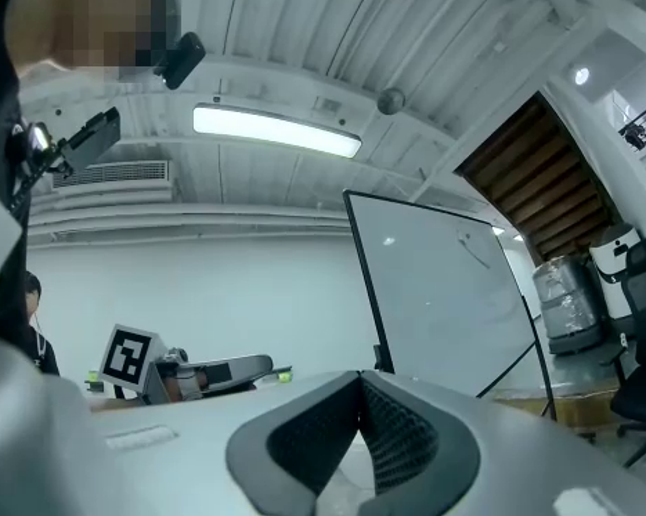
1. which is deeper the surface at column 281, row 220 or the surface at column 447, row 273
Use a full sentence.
Between the surface at column 447, row 273 and the surface at column 281, row 220, the one that lies farther from the camera is the surface at column 281, row 220.
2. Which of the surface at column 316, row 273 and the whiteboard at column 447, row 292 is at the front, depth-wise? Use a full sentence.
In this photo, of the surface at column 316, row 273 and the whiteboard at column 447, row 292, the one closer to the camera is the whiteboard at column 447, row 292.
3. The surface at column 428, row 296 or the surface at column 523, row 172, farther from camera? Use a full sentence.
Of the surface at column 428, row 296 and the surface at column 523, row 172, the one with the larger depth is the surface at column 523, row 172.
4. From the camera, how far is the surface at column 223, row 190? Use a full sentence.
The camera sees the surface at column 223, row 190 at a depth of 2.19 m.
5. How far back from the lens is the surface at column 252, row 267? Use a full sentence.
Along the camera's viewing axis, the surface at column 252, row 267 is 2.39 m out.
